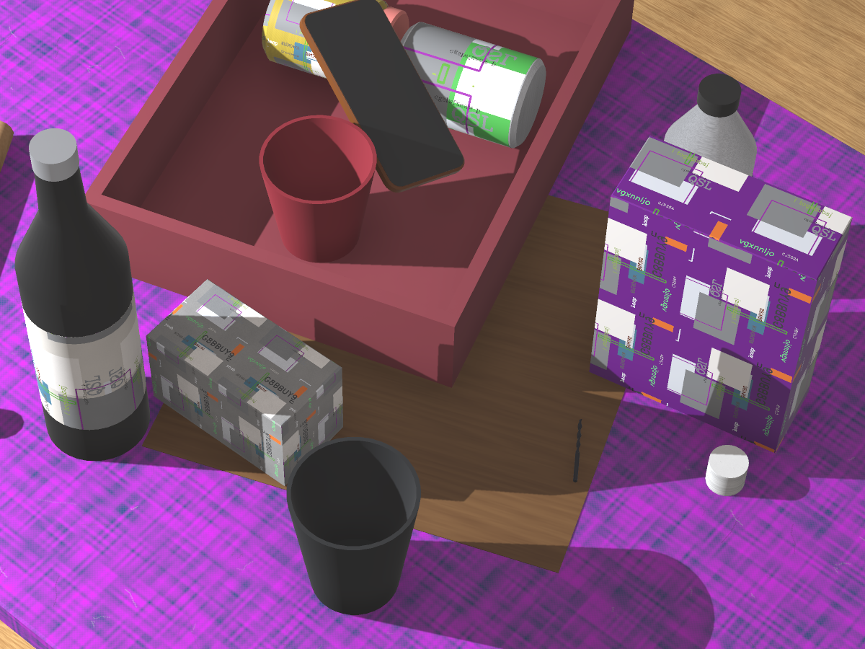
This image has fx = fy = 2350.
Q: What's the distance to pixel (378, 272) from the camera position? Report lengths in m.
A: 1.80 metres
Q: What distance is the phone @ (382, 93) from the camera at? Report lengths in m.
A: 1.81 metres
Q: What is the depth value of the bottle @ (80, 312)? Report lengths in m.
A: 1.56 metres
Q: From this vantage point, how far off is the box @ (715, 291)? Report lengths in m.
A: 1.61 metres
